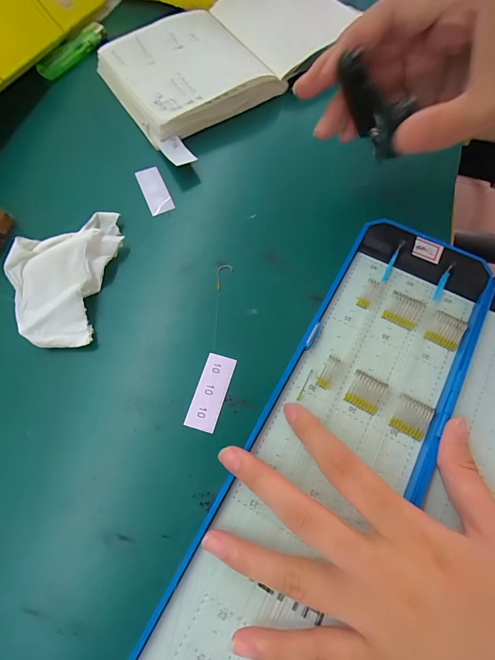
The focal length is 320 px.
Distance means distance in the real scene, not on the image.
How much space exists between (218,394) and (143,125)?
0.233 m

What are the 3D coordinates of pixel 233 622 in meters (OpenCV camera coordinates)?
(-0.006, 0.138, 0.153)

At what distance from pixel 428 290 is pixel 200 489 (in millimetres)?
189

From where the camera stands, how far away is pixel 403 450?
18.0 centimetres

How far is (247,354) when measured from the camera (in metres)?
0.208

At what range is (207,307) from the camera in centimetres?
22.1

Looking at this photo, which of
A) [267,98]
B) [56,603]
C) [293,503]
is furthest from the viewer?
[267,98]

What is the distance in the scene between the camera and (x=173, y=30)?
0.980ft

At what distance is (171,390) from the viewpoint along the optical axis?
19.9 cm

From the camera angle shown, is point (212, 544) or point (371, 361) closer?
point (212, 544)

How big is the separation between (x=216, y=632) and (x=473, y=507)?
135 millimetres

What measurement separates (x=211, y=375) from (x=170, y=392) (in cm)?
2.7

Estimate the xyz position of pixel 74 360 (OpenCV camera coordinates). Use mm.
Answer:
(-113, 20, 212)

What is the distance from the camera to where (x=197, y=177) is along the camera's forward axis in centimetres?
27.3

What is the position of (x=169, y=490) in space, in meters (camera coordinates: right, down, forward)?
(-0.043, 0.089, 0.180)

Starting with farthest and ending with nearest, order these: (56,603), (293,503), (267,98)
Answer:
(267,98), (56,603), (293,503)

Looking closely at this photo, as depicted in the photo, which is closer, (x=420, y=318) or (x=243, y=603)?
(x=243, y=603)

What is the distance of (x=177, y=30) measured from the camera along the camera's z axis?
0.976ft

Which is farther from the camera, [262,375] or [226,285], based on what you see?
[226,285]

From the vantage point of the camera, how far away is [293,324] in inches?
8.44

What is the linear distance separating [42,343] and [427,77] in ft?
0.909

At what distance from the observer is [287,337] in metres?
0.211
